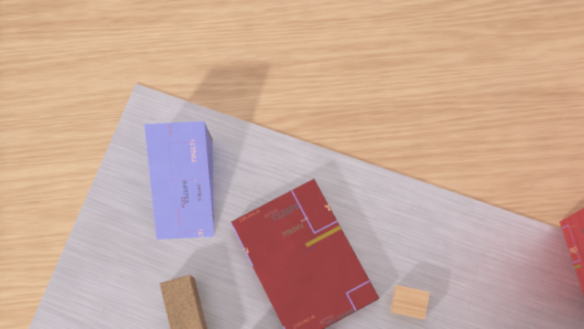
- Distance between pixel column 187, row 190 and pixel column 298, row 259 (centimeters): 12
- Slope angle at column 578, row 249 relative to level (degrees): 90
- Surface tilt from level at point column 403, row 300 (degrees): 0
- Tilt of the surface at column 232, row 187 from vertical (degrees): 90
